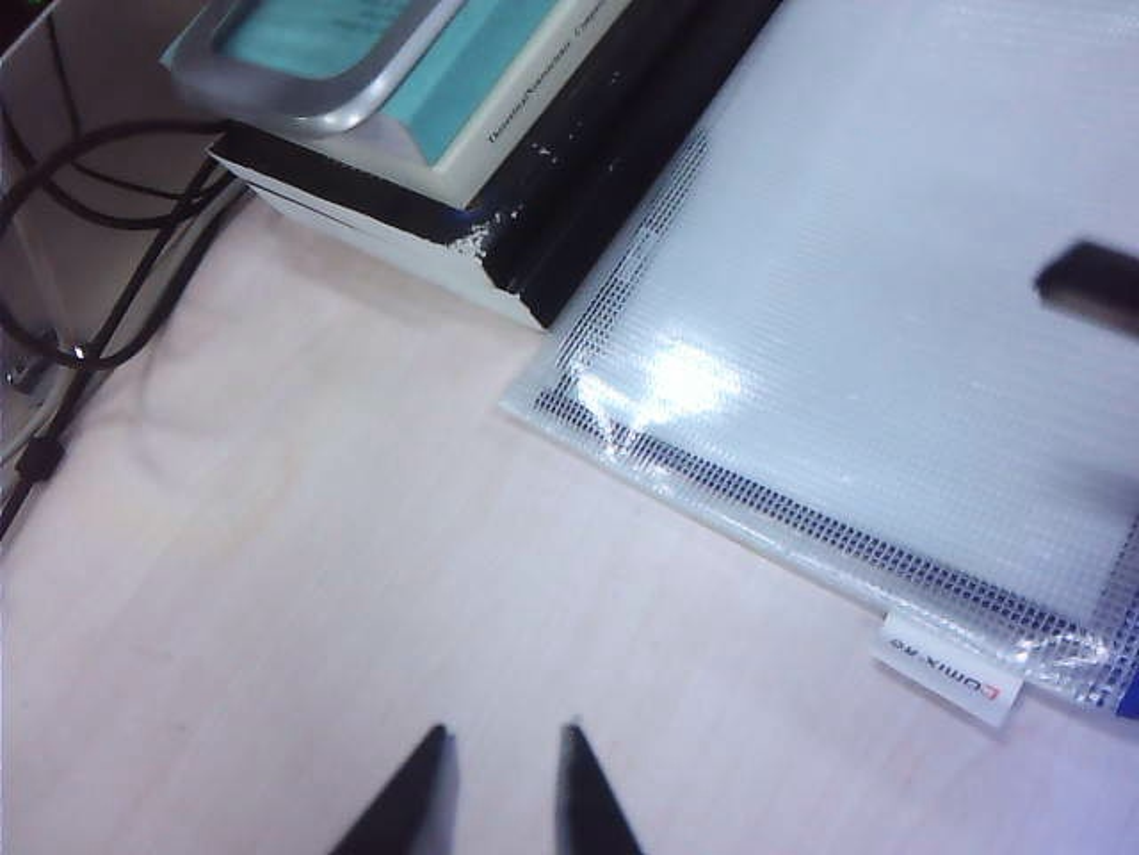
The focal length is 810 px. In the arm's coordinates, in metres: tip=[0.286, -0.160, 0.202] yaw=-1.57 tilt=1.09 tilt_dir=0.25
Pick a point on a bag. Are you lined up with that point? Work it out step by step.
Bag: pixel (888, 337)
Where the gripper would land if lowered vertically: (802, 850)
Error right in the image ~ 0.051 m
Error up in the image ~ 0.166 m
Image right, in the arm's axes = (cos(yaw), sin(yaw)) = (cos(-1.57), sin(-1.57)) = (0.001, -1.000)
Image up, in the arm's axes = (-sin(yaw), cos(yaw)) = (1.000, 0.001)
Move = error right * image right + error up * image up = 0.051 * (0.001, -1.000) + 0.166 * (1.000, 0.001) = (0.166, -0.051) m
Target = tip + move = (0.286, -0.160) + (0.166, -0.051) = (0.452, -0.211) m
Length of the move = sqrt(0.166**2 + (-0.051)**2) = 0.174 m
Lined up (within 0.02 m)? 0.174 >= 0.02, so no
